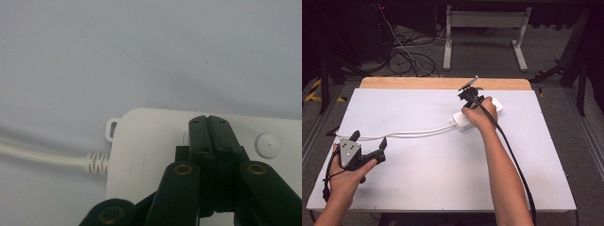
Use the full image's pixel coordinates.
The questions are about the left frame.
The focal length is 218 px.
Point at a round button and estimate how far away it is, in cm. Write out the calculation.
Position in the image: (268, 144)
Edge pixels: (255, 146), (280, 146)
Size in pixels = 280 - 255 = 25 px
Physical size ≈ 1.5 cm
Depth = focal length * physical size / size in pixels = 218 * 1.5 / 25 = 13.1 cm
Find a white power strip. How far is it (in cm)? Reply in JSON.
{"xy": [281, 150], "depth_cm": 12.8}
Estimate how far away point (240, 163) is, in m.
0.07
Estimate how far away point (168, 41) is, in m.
0.17
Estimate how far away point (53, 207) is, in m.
0.14
